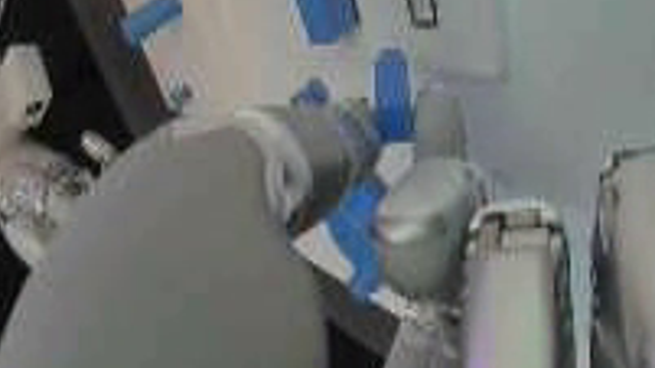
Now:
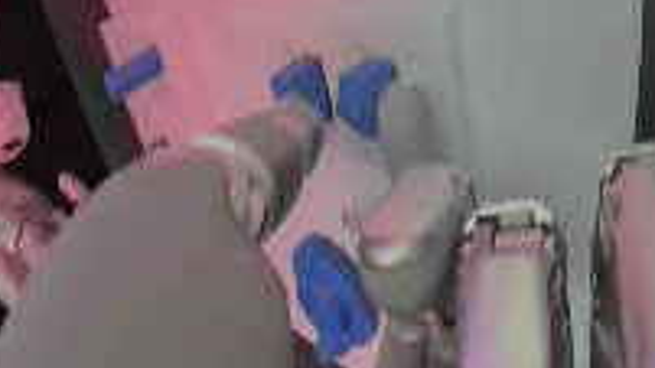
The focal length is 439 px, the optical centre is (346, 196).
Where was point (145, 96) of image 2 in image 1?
[162, 38]
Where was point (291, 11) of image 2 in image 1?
out of view
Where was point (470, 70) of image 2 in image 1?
out of view
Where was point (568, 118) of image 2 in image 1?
out of view
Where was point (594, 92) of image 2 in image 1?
out of view
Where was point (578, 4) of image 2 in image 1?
out of view
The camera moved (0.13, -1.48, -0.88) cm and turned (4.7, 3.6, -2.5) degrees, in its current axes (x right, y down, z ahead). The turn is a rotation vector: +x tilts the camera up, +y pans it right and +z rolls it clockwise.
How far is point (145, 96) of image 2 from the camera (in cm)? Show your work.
Same point in image 1: (162, 38)
Lens distortion: too large to triangulate
Depth by eye ~ 31.7 cm
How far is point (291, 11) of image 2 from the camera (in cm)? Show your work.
Same point in image 1: out of view, so can't triangulate
Depth by eye ~ 16.4 cm
